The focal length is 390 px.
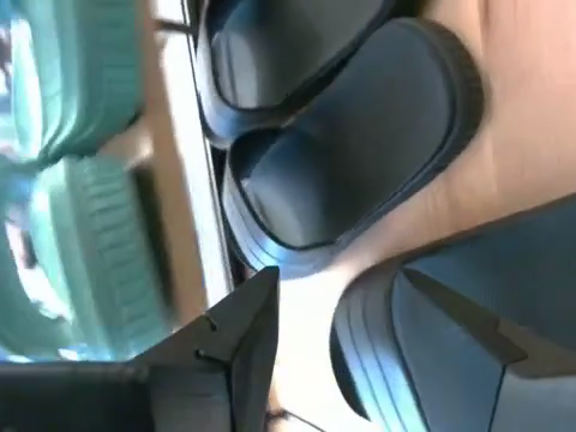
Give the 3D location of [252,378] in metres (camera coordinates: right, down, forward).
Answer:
(-0.006, 0.029, 0.070)

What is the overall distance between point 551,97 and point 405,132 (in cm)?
6.3

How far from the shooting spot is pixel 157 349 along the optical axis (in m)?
0.06

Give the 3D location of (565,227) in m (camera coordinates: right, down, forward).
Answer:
(0.103, 0.004, 0.137)

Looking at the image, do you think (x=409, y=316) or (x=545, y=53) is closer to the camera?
(x=409, y=316)

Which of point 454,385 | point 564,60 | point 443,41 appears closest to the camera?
point 454,385

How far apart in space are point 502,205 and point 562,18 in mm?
80

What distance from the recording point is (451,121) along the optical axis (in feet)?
0.55

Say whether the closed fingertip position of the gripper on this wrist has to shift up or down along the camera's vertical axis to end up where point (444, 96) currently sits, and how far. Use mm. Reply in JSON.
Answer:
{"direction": "up", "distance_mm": 73}

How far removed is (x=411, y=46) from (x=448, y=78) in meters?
0.03

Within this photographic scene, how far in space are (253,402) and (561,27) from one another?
0.576 ft

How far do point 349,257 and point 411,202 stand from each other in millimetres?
69

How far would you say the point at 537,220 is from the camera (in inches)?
5.71

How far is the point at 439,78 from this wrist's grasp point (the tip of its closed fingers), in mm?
114

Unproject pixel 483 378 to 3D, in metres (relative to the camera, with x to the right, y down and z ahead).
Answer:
(0.032, 0.026, 0.061)

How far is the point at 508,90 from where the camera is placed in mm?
168

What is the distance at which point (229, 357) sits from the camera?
58 mm

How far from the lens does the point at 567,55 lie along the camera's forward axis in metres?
0.15

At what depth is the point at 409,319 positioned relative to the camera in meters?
0.09

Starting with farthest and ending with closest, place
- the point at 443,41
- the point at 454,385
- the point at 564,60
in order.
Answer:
the point at 443,41
the point at 564,60
the point at 454,385

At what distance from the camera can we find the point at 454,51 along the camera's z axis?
6.80 inches

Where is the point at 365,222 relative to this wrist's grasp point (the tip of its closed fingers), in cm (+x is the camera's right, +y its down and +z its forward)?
(2.9, -1.6, 11.8)

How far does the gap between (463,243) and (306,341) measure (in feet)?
0.67

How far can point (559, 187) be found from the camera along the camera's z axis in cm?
15.7

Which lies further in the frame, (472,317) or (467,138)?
(467,138)

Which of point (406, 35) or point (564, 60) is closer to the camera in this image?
point (564, 60)

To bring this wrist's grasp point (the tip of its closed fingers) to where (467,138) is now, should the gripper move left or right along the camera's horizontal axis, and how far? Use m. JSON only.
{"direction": "right", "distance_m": 0.068}
